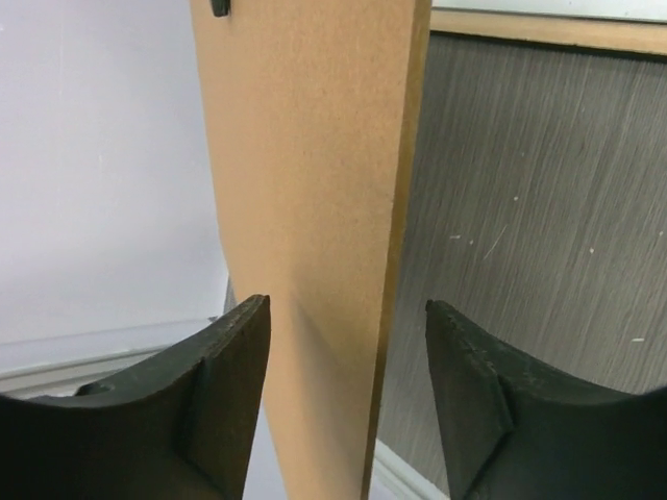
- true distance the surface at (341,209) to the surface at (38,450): 0.08 m
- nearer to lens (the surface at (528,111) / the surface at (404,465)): The surface at (528,111)
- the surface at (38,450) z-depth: 0.05 m
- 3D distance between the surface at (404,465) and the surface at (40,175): 0.53 m
